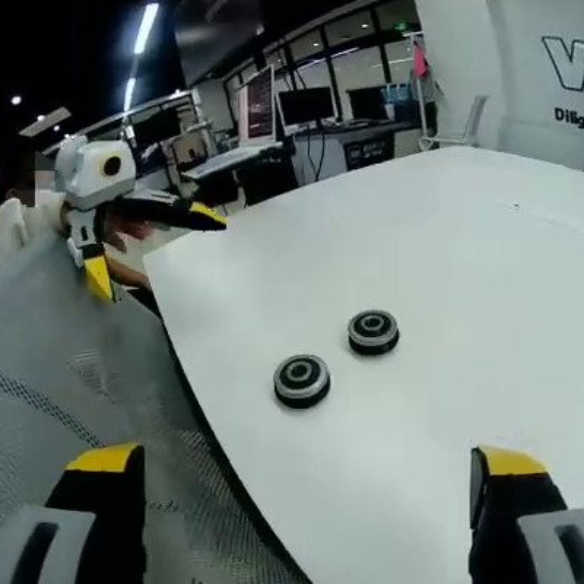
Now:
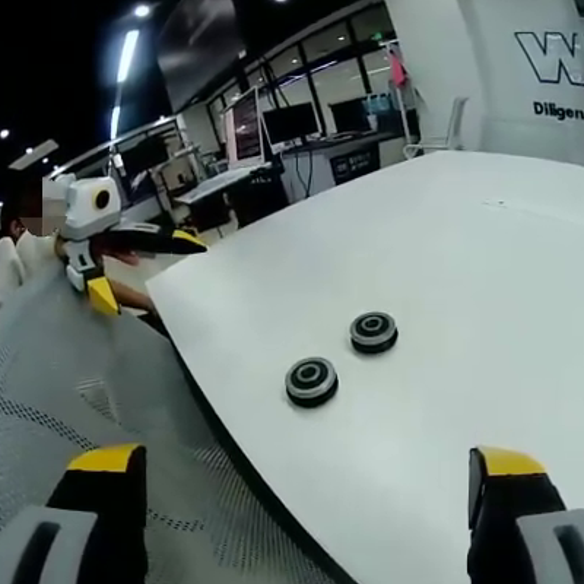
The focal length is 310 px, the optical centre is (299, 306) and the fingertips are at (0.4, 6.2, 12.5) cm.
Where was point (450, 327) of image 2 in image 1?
[451, 333]
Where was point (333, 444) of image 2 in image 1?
[324, 447]
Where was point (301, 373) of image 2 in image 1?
[291, 370]
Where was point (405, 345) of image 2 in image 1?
[405, 345]
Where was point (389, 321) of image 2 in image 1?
[390, 322]
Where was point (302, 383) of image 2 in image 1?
[292, 382]
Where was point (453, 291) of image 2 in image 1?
[458, 295]
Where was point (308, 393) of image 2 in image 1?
[298, 393]
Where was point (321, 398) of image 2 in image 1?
[312, 399]
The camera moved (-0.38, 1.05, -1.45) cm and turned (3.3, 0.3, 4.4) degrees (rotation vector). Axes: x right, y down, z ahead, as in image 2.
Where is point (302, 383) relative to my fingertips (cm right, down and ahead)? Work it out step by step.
Same point in image 1: (292, 382)
Lens distortion: small
Without the rotation = (292, 382) rotated by (-3.3, -0.3, -4.4) degrees = (297, 402)
Shift in y = 402 - 383 = 19 px
Pixels from centre = 402 - 306 = 96 px
Depth = (focal length · move down - pixels from centre · move ahead) / shift = (310 · 1.05 - 96 · (-1.45)) / 19 = (325.5 - (-139.2)) / 19 = 464.7 / 19 = 24.5 cm
Right of the camera = (x - centre x) · depth / focal length = (302 - 299) · 24.5 / 310 = 0.2 cm
Down from the camera = (y - centre y) · depth / focal length = (383 - 306) · 24.5 / 310 = 6.1 cm
From the fingertips = (right, down, depth) - fingertips = (0.2, 6.1, 24.5) - (0.4, 6.2, 12.5) = (-0.2, -0.1, 12.0) cm
Would the fingertips close on that exact spot? no
